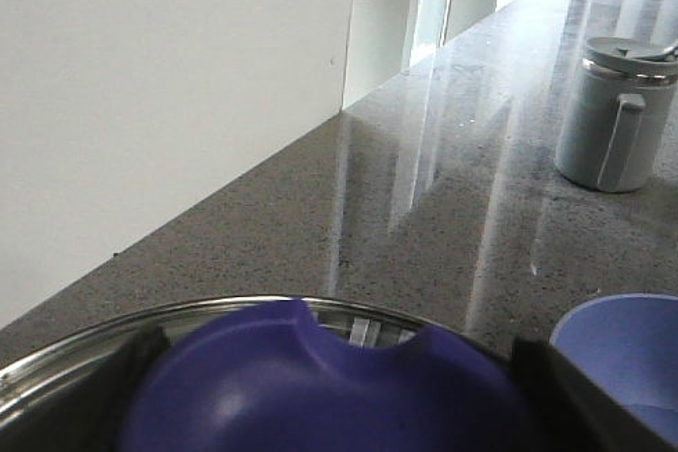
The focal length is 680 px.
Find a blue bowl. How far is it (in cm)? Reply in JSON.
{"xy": [270, 433], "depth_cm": 9.0}
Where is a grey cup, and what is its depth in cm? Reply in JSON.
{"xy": [617, 109], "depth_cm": 57.8}
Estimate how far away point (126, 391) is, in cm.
8.8
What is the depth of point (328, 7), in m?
0.636
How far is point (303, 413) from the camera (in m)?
0.092
